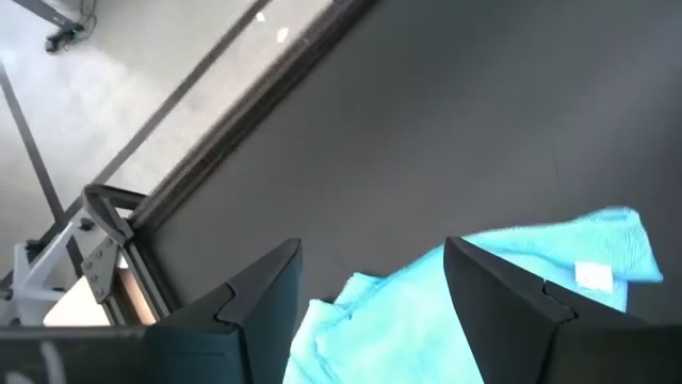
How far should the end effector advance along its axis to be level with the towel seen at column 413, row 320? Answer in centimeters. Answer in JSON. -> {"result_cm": 12.9}
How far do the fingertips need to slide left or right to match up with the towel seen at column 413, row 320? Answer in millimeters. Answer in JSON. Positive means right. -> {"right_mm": 46}
